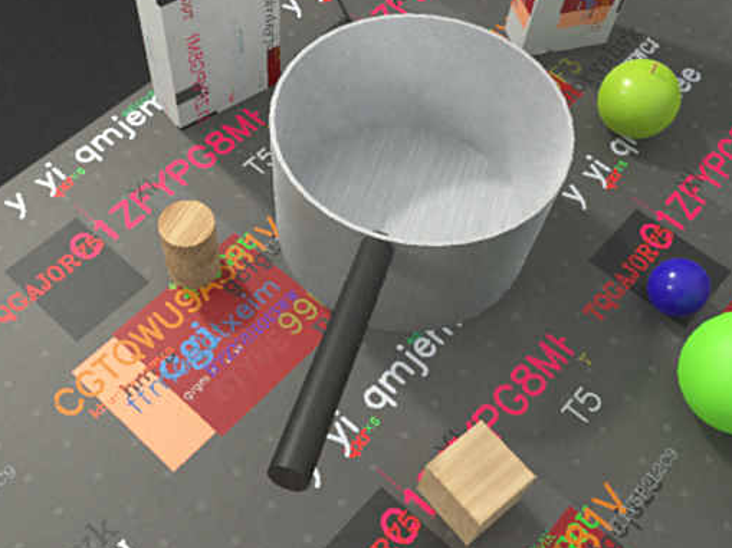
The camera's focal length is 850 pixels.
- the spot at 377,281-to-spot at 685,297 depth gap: 4.3 in
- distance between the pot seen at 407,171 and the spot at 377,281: 8.3 in
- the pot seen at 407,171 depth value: 27.0 in
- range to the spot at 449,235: 25.8 in
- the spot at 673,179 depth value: 27.8 in
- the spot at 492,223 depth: 26.1 in
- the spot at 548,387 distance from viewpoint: 23.5 in
